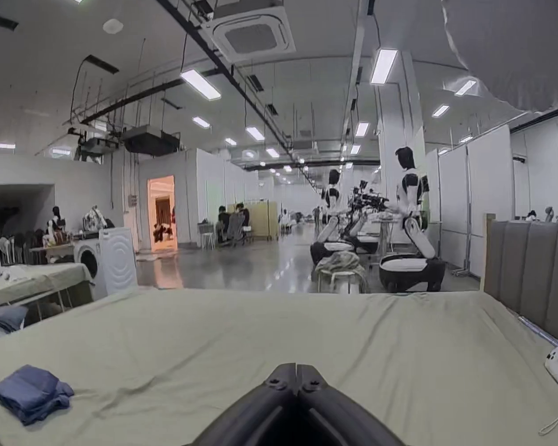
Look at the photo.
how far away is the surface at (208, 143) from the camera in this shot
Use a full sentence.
Seen from the camera, the surface at (208, 143) lies at a depth of 26.3 feet.
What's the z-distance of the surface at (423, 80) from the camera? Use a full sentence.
In this image, the depth of the surface at (423, 80) is roughly 18.4 feet.
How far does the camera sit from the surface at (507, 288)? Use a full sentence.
The surface at (507, 288) lies at roughly 2.3 feet from the camera.
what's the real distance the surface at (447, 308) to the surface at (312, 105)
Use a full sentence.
The distance of the surface at (447, 308) from the surface at (312, 105) is about 26.0 feet.
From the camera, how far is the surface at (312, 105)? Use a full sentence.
From where the picture was taken, the surface at (312, 105) is about 24.9 feet away.
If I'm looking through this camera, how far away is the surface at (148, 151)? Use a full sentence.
From the lens, the surface at (148, 151) is about 22.5 feet away.
